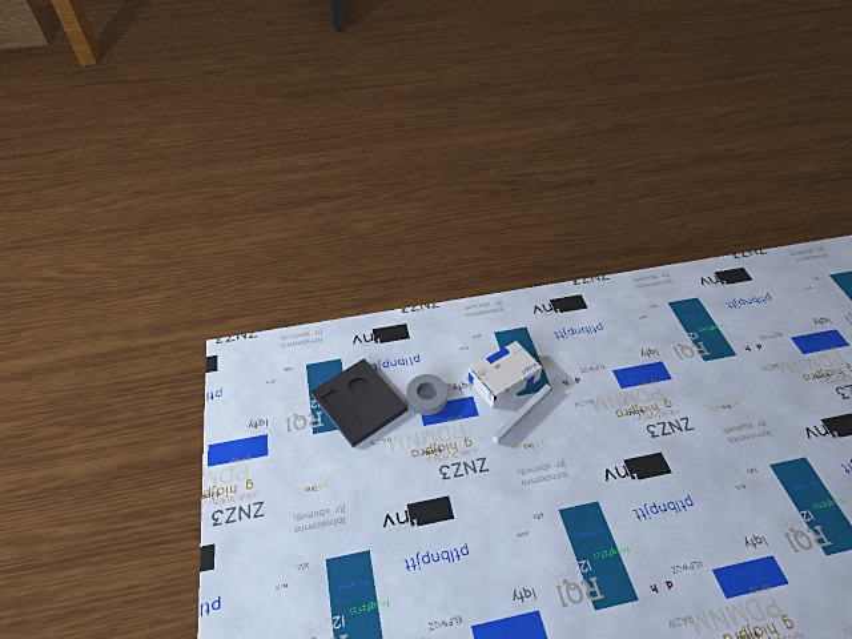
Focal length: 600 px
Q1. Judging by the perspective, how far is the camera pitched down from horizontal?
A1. 50°.

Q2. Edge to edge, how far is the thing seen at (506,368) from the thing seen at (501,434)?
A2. 2 cm.

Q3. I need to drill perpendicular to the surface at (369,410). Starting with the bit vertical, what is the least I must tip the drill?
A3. 0°.

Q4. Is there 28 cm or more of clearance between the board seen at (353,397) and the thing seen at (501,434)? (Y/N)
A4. N.

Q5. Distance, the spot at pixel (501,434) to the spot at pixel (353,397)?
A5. 23 cm.

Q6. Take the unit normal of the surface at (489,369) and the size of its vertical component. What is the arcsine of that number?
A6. 90°.

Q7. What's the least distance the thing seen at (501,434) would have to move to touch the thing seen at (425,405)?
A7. 9 cm.

